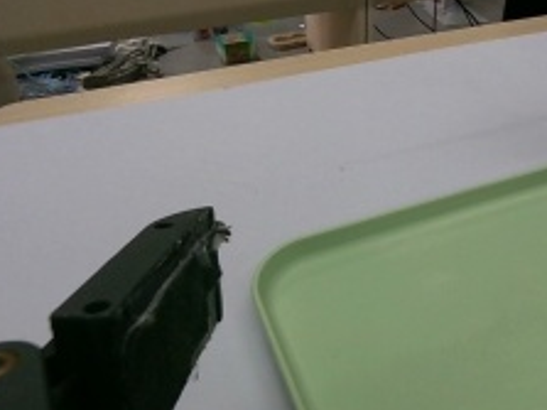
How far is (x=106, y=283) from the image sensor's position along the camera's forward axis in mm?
78

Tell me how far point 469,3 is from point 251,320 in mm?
1993

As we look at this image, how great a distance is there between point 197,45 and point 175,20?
807 mm

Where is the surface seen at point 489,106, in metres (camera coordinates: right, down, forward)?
(0.174, -0.080, 0.407)

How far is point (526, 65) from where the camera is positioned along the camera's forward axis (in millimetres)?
465

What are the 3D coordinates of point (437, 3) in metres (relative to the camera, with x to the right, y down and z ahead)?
(0.611, -0.752, 1.902)

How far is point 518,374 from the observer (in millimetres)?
212

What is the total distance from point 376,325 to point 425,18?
6.963ft

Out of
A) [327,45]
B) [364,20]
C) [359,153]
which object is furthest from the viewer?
[327,45]

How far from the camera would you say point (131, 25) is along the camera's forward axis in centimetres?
165.1

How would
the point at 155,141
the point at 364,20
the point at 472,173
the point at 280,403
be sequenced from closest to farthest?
the point at 280,403 → the point at 472,173 → the point at 155,141 → the point at 364,20

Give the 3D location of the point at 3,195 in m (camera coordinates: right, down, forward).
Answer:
(-0.164, -0.006, 0.365)

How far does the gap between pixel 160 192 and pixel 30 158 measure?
10.8 centimetres

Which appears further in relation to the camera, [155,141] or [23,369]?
[155,141]

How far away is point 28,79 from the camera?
7.364 feet

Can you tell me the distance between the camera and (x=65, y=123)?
44.0cm

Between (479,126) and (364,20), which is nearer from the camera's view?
(479,126)

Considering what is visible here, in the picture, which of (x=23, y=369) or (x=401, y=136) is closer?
(x=23, y=369)

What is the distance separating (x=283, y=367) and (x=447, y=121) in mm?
253

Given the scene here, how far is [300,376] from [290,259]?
67 millimetres

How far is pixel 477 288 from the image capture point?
0.253 metres

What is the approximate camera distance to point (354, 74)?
1.554ft

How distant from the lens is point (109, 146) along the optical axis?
0.406 meters
